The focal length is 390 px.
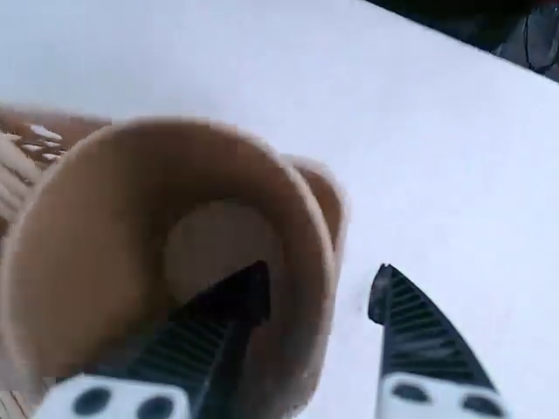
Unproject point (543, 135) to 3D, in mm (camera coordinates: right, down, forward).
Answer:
(193, -56, 298)

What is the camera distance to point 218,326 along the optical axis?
0.329 feet

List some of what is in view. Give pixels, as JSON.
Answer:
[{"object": "paper cup", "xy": [114, 209]}]

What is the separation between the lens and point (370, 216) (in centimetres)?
27.7

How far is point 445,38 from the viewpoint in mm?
304

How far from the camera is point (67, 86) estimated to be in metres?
0.274

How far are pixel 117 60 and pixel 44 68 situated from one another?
0.050 m

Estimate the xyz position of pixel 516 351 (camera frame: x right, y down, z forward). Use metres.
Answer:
(0.156, 0.097, 0.270)

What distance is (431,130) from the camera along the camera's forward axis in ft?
0.956

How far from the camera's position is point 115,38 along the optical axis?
283 millimetres

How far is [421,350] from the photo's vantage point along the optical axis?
0.089 metres

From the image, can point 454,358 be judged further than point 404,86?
No

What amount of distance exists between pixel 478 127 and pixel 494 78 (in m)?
0.043

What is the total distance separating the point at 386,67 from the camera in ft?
0.973

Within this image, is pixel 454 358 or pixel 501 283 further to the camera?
pixel 501 283

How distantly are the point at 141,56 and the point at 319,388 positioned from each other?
26.0 cm

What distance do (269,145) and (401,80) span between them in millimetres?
112
